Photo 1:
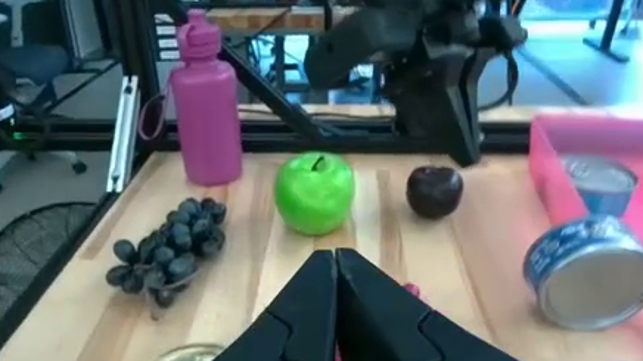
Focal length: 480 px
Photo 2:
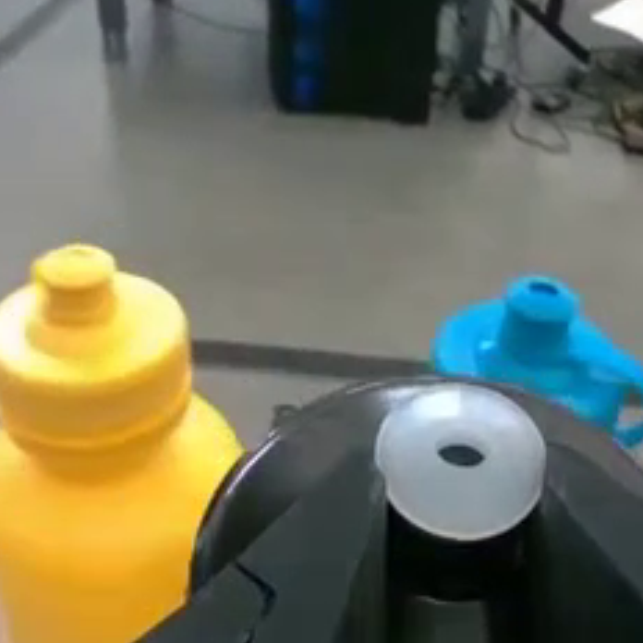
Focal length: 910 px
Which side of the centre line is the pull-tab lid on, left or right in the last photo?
Left

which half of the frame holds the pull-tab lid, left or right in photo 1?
Left

